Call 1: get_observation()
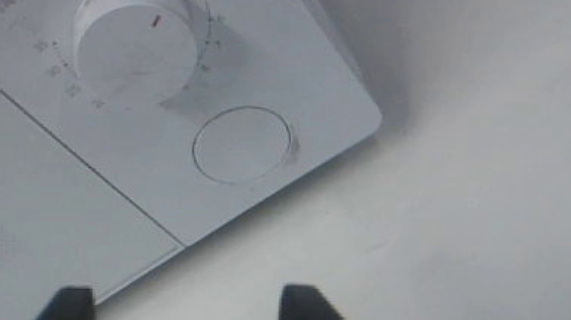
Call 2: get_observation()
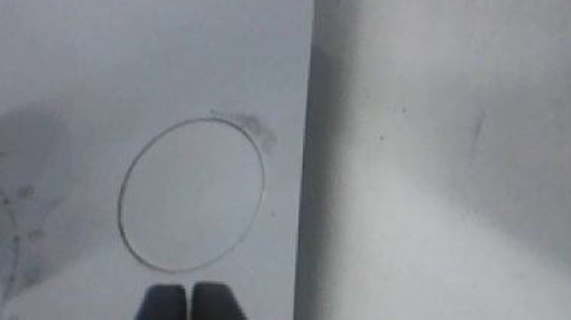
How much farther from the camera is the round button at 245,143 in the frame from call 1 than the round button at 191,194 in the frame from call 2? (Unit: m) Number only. 0.107
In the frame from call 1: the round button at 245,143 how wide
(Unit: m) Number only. 0.035
